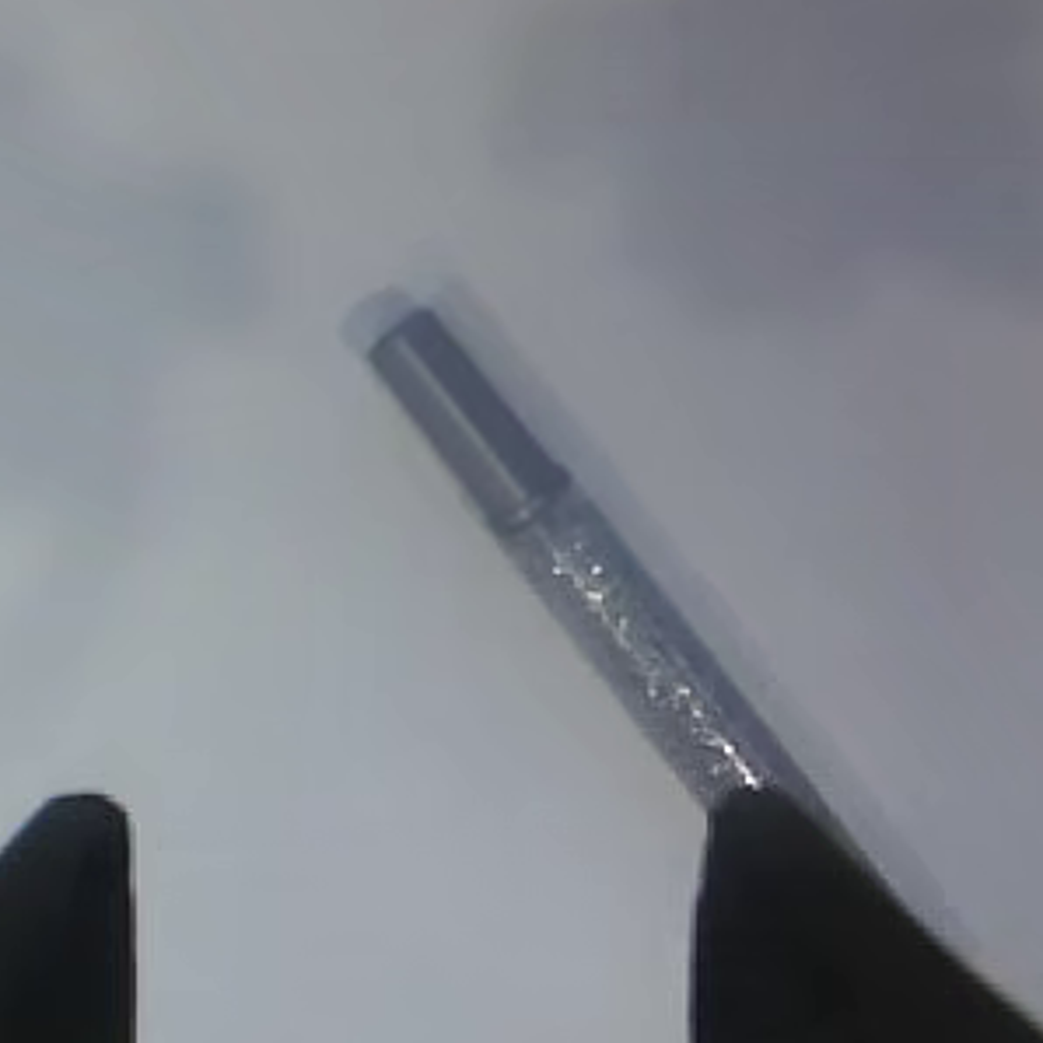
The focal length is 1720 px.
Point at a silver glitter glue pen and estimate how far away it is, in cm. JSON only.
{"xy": [561, 540], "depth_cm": 24.3}
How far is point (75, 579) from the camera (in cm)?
24.7
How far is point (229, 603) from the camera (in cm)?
24.9
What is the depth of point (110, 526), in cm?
24.6
